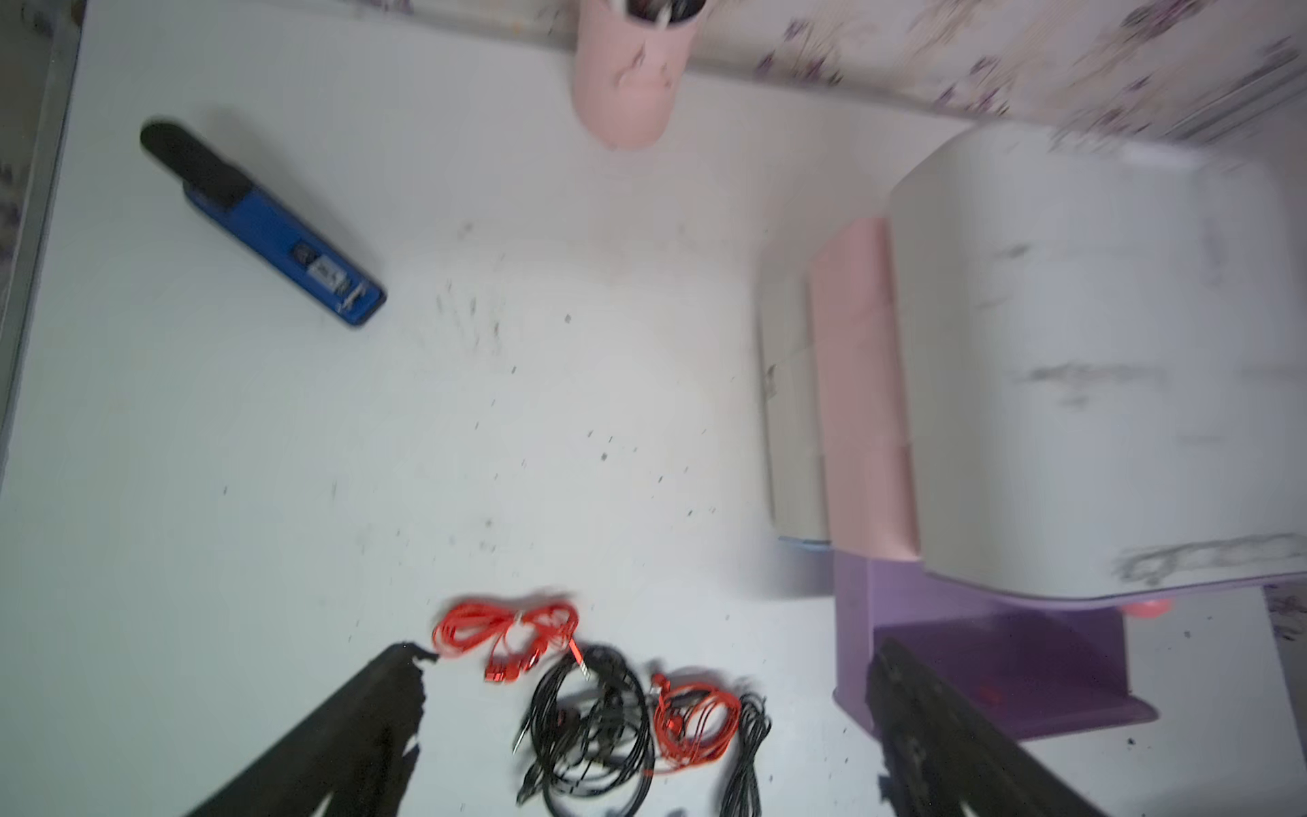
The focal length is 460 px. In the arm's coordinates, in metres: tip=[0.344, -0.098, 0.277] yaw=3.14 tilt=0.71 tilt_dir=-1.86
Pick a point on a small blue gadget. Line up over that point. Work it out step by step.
Small blue gadget: at (220, 188)
Going straight down, the gripper lands at: (565, 546)
Gap right in the image ≈ -0.226 m
Gap up in the image ≈ 0.215 m
Image right, in the arm's axes = (cos(yaw), sin(yaw)) = (cos(3.14), sin(3.14)) = (-1.000, 0.002)
Image up, in the arm's axes = (-sin(yaw), cos(yaw)) = (-0.002, -1.000)
Move = gap right * image right + gap up * image up = -0.226 * (-1.000, 0.002) + 0.215 * (-0.002, -1.000) = (0.226, -0.215) m
New position = tip + move = (0.344, -0.098) + (0.226, -0.215) = (0.570, -0.313) m
Length of the move = sqrt(0.226^2 + (-0.215)^2) = 0.312 m
Already lined up (within 0.02 m)? 0.312 >= 0.02, so no
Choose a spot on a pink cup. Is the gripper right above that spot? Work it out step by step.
Pink cup: at (633, 55)
Going straight down, the gripper lands at: (565, 546)
Gap right in the image ≈ 0.034 m
Gap up in the image ≈ 0.331 m
Image right, in the arm's axes = (cos(yaw), sin(yaw)) = (cos(3.14), sin(3.14)) = (-1.000, 0.002)
Image up, in the arm's axes = (-sin(yaw), cos(yaw)) = (-0.002, -1.000)
Move = gap right * image right + gap up * image up = 0.034 * (-1.000, 0.002) + 0.331 * (-0.002, -1.000) = (-0.035, -0.331) m
New position = tip + move = (0.344, -0.098) + (-0.035, -0.331) = (0.309, -0.429) m
Length of the move = sqrt((-0.035)^2 + (-0.331)^2) = 0.333 m
Lined up (within 0.02 m)? 0.333 >= 0.02, so no
